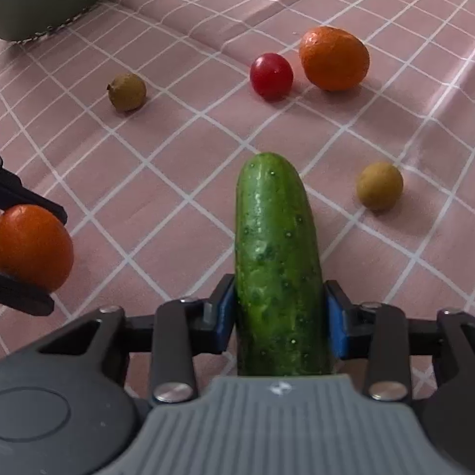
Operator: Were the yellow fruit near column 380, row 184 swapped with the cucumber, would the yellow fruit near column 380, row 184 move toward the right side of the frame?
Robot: No
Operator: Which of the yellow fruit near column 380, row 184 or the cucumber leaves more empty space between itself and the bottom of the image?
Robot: The yellow fruit
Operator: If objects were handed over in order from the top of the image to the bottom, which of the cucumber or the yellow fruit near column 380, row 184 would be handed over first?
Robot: The yellow fruit
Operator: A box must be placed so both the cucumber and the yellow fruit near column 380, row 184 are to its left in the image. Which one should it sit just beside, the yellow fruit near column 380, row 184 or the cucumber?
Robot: The yellow fruit
